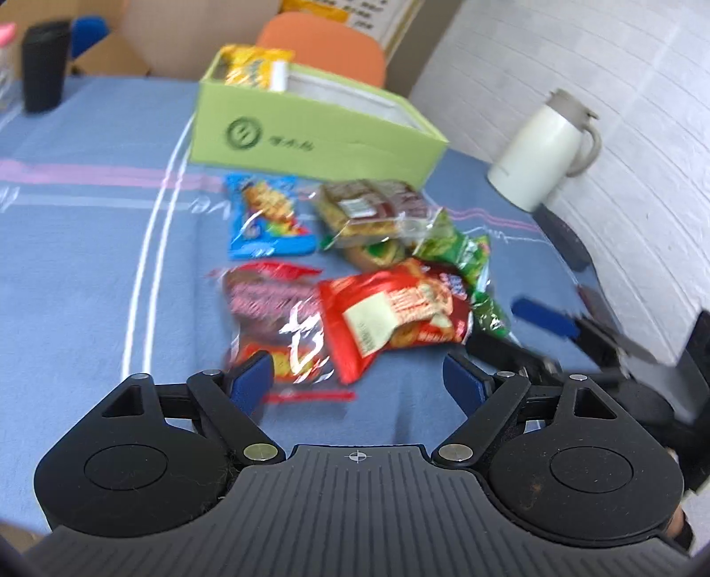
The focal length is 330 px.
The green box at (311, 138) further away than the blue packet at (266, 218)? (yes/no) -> Yes.
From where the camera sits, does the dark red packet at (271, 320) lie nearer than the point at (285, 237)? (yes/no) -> Yes.
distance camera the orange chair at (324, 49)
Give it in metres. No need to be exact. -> I'd say 0.68 m.
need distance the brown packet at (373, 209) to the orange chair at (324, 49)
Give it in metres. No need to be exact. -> Best guess: 0.67 m.
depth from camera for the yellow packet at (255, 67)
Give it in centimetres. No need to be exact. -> The depth is 33 cm.
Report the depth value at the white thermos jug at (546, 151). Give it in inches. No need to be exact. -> The depth is 21 in.
